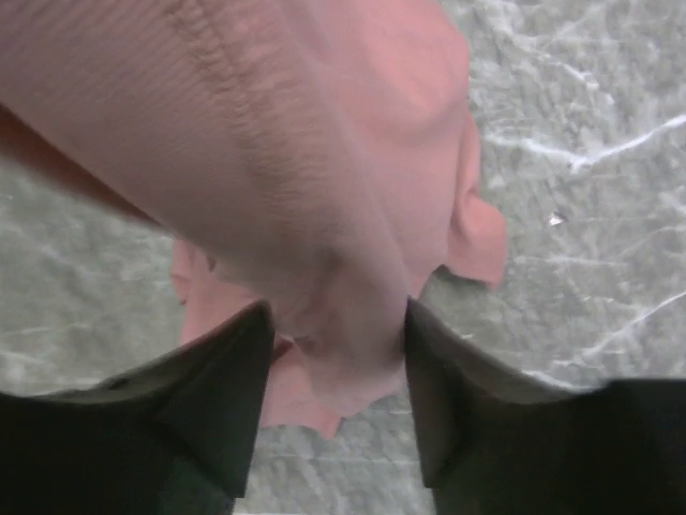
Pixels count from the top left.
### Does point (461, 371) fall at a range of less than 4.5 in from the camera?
Yes.

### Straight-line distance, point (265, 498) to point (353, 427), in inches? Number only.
3

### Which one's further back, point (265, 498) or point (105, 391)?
point (265, 498)

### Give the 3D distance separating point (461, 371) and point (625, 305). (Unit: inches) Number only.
10

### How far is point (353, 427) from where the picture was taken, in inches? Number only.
11

